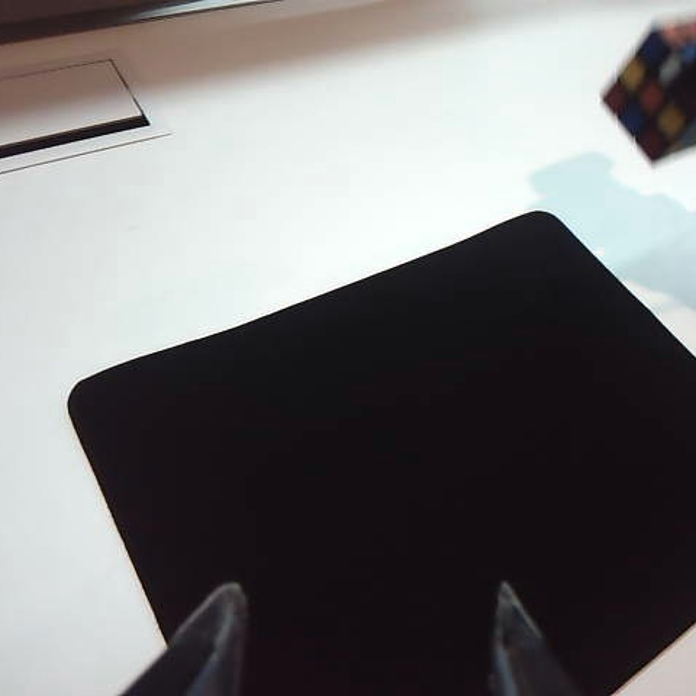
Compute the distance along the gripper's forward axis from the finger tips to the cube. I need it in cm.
Approx. 33.1 cm
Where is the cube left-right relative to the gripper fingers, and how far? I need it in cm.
14.0 cm right
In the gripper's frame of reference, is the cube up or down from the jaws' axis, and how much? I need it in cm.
0.9 cm up
